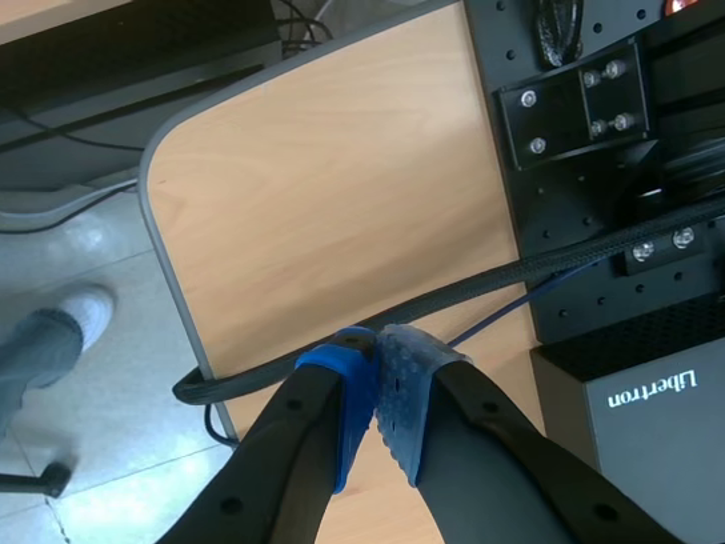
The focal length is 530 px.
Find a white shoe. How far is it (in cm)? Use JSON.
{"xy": [89, 303], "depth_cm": 102.6}
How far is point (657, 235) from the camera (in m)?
0.309
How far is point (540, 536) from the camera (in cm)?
7.0
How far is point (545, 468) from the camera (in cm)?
7.4
